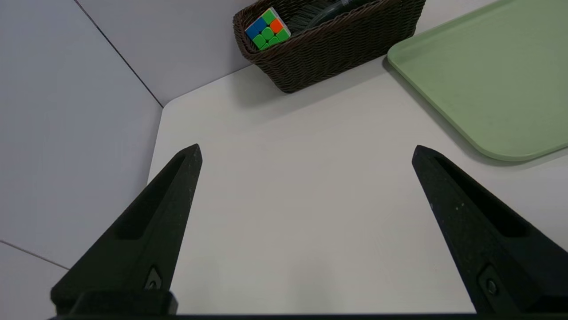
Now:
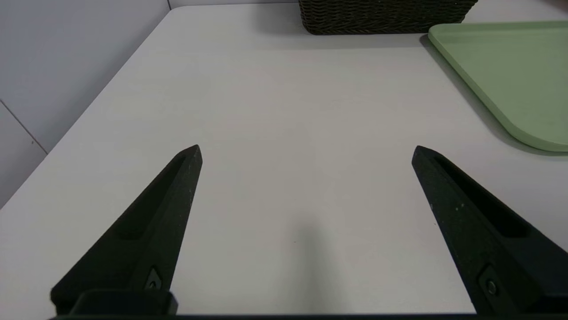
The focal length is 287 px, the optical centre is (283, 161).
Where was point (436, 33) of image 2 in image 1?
[393, 54]
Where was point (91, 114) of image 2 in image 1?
hidden
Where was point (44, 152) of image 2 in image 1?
hidden
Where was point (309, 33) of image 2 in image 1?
[284, 93]
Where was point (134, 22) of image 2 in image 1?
[141, 136]
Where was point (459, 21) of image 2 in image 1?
[412, 34]
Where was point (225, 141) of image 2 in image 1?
[249, 234]
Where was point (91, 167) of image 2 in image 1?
hidden
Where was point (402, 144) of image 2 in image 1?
[388, 192]
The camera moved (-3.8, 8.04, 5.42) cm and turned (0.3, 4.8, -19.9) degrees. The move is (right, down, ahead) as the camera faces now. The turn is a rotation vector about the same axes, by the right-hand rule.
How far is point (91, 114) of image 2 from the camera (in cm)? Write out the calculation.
Match in image 1: hidden, so can't triangulate
Depth ≈ 30.6 cm
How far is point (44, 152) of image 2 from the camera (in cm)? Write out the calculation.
Match in image 1: hidden, so can't triangulate
Depth ≈ 28.3 cm
